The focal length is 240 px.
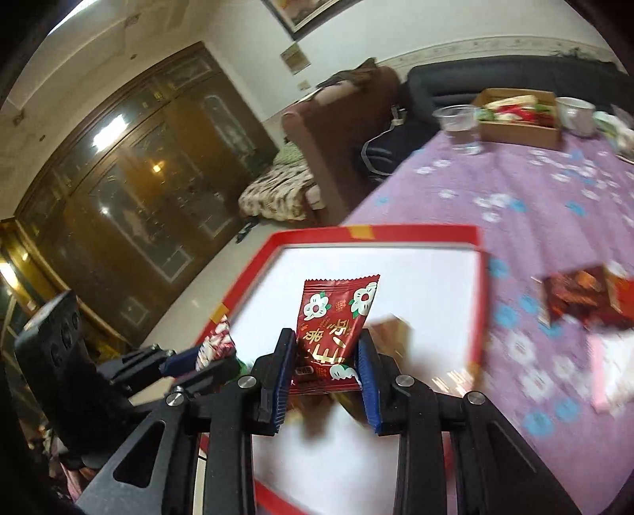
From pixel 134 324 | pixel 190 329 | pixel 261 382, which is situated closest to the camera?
pixel 261 382

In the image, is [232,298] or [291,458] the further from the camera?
[232,298]

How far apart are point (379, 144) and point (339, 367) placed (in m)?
1.313

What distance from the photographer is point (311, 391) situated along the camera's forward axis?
11.4 cm

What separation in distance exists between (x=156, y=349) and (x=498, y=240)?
33.4 cm

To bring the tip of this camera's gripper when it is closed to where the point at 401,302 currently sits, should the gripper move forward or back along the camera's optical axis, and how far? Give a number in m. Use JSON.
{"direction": "forward", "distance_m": 0.074}

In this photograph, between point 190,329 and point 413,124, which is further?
point 190,329

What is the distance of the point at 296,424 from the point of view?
166 millimetres

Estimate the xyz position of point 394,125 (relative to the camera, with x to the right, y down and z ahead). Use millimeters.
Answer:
(431, -892, 1236)

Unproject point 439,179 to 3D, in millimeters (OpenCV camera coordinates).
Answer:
(165, -133, 301)

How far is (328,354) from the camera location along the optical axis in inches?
4.36

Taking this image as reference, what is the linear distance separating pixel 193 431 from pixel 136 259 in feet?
10.160

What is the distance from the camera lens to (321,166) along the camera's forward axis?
1250mm

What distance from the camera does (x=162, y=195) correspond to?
90.60 inches

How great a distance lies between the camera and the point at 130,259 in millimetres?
2215

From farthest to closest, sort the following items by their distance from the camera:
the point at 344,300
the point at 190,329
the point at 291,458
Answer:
the point at 190,329 > the point at 291,458 > the point at 344,300

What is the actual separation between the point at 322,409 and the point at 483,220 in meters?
0.245

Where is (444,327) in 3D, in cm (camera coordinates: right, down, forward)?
(9.4, 4.2, 16.9)

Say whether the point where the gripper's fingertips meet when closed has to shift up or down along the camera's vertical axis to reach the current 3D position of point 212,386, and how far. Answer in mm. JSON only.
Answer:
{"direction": "down", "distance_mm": 38}

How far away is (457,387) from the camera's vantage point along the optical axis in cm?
11.6

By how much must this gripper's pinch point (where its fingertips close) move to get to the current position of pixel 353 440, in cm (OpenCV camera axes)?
(2.0, 8.1, 1.2)

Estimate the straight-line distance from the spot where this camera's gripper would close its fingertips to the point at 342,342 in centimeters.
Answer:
2.0

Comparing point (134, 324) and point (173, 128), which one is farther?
point (134, 324)

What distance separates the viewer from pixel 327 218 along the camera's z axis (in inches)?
64.41

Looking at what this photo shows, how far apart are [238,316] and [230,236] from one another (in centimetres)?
294.9

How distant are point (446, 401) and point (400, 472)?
0.032 meters

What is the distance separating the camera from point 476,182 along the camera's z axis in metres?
0.261
